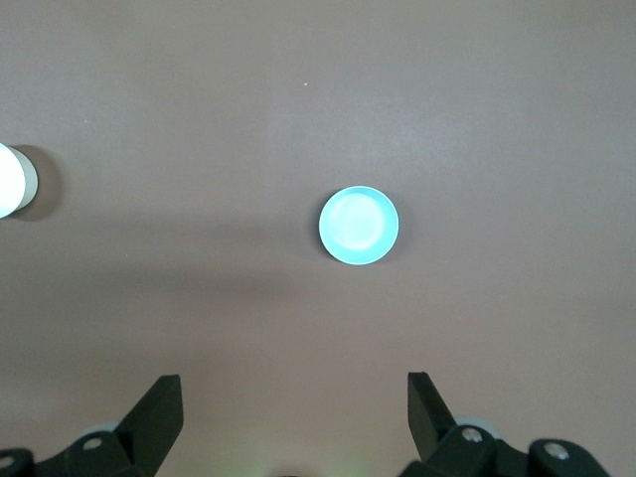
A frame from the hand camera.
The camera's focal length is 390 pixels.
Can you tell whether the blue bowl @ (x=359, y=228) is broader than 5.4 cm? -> Yes.
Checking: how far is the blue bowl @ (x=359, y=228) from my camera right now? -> 61.4 cm.
